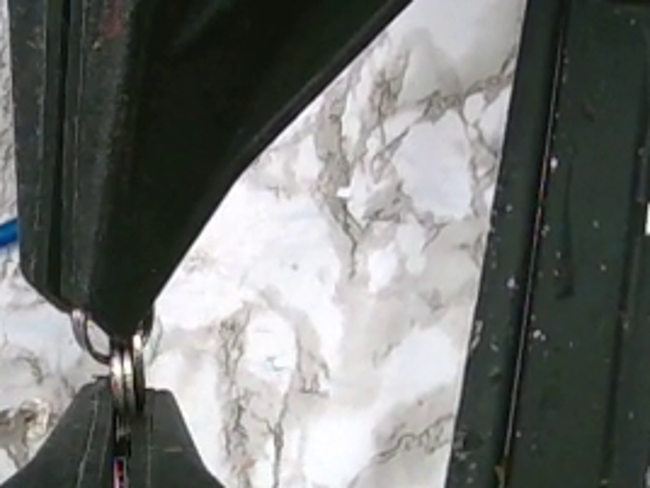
Measure how much further back pixel (309, 260) is relative to pixel (90, 219). Reply in plain English. Pixel (309, 260) is 36.8 centimeters farther back.
Can you tell if pixel (122, 52) is closer to the camera than pixel (411, 30)? True or false? true
Give me the range from the camera to pixel (301, 275). Reply in plain English. Roughly 47.8 centimeters from the viewpoint.
In this picture, how far from the camera is pixel (568, 20)? Reply in plain English. Looks like 52.9 centimeters.
Would you say pixel (251, 333) lies more than 20 centimeters from where the camera is? True or false? true
In three-dimensional space, how far apart are pixel (301, 275) and pixel (122, 52)? Reply in plain English. I get 37.5 centimeters.
